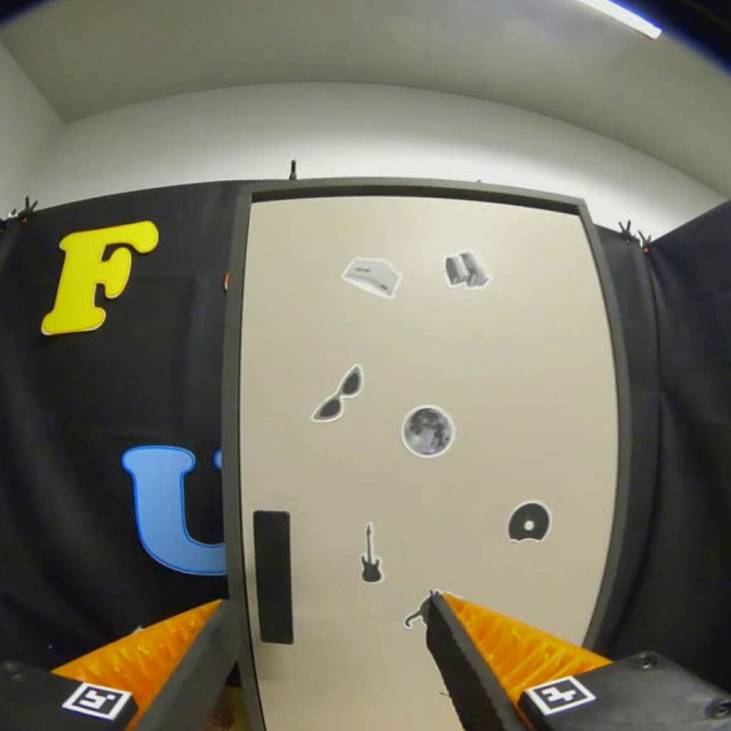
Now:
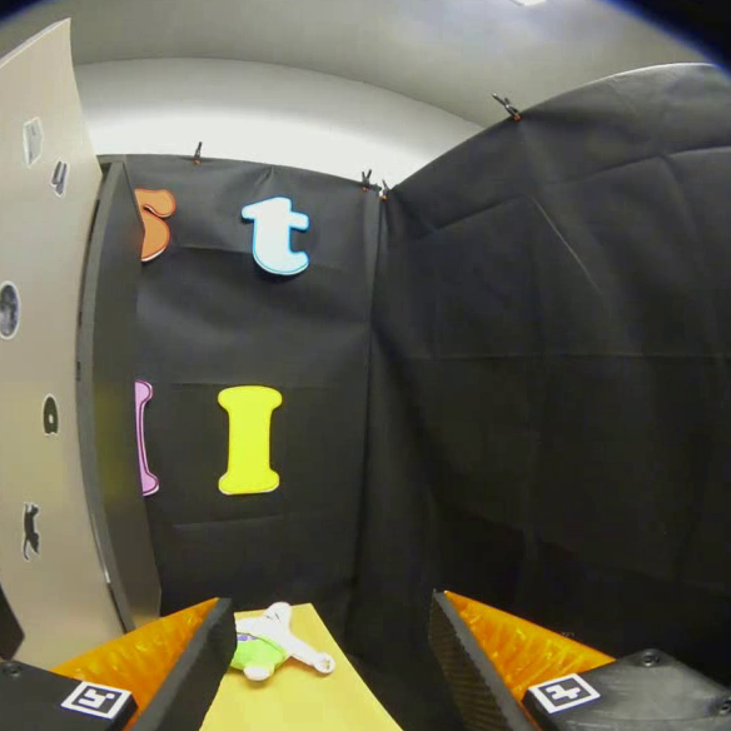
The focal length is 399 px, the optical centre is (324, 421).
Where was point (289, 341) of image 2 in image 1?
hidden
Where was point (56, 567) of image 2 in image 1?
hidden
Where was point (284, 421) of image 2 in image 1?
hidden
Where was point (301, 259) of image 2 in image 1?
hidden
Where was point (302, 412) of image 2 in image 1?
hidden
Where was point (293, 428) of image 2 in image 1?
hidden
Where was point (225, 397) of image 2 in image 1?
hidden
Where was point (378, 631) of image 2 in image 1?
hidden
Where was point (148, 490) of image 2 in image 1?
hidden
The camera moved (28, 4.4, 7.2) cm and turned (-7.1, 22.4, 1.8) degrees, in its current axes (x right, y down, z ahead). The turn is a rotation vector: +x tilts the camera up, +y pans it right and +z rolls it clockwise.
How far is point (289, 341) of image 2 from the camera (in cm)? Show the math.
Match in image 1: hidden, so can't triangulate
Estimated depth ~ 97.4 cm
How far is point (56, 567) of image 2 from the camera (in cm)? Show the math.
Match in image 1: hidden, so can't triangulate
Estimated depth ~ 25.2 cm
